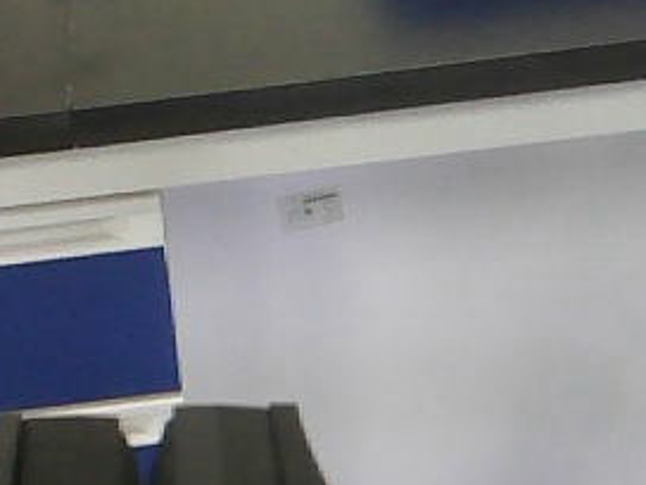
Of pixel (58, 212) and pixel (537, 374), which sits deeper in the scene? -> Pixel (537, 374) is deeper.
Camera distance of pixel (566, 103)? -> The camera is 679 millimetres from pixel (566, 103).
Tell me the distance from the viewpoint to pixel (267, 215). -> It's about 1102 millimetres away.
